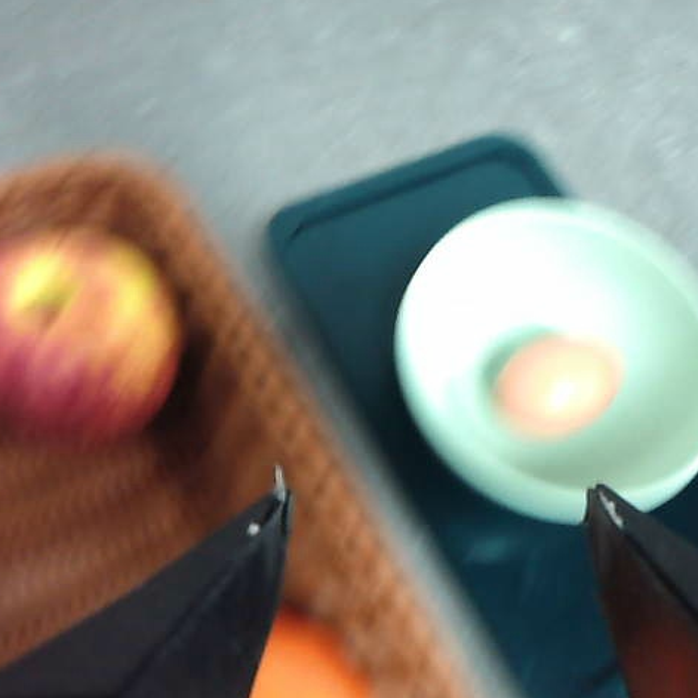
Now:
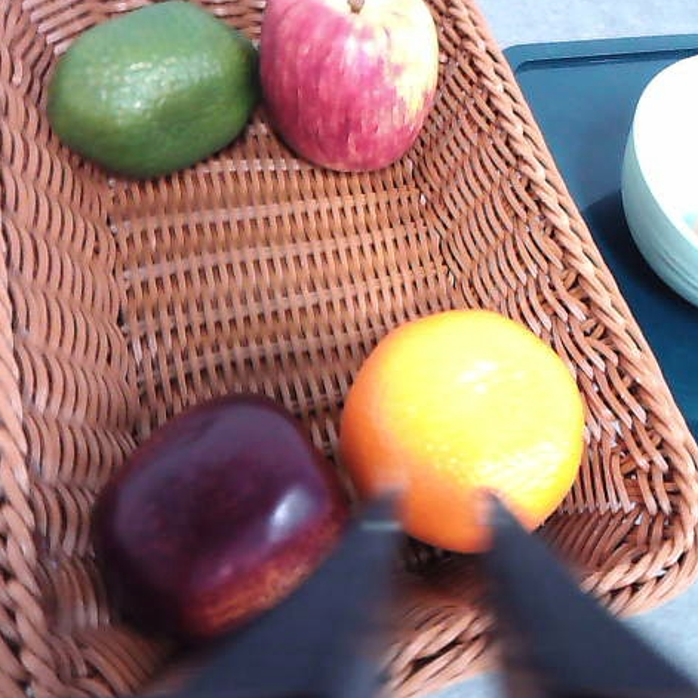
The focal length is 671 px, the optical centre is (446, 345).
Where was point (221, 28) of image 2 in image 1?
out of view
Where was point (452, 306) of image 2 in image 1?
hidden
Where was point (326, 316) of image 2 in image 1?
hidden
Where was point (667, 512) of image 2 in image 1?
out of view
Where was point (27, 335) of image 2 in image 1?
out of view
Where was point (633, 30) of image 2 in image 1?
[415, 146]
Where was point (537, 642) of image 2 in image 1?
on the gripper
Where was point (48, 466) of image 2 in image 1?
out of view
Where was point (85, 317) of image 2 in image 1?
out of view
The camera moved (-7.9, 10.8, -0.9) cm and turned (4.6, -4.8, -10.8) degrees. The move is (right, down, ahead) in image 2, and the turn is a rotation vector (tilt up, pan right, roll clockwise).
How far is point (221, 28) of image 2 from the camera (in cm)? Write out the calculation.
In image 1: out of view, so can't triangulate
Depth by eye ≈ 25.6 cm
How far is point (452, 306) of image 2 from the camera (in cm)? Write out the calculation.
In image 1: hidden, so can't triangulate
Depth by eye ≈ 28.1 cm
